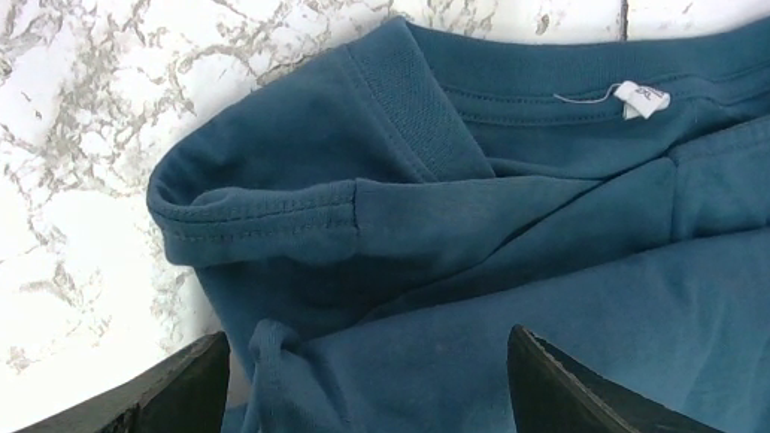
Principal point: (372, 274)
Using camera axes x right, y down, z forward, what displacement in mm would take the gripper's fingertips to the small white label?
94, -77, 48
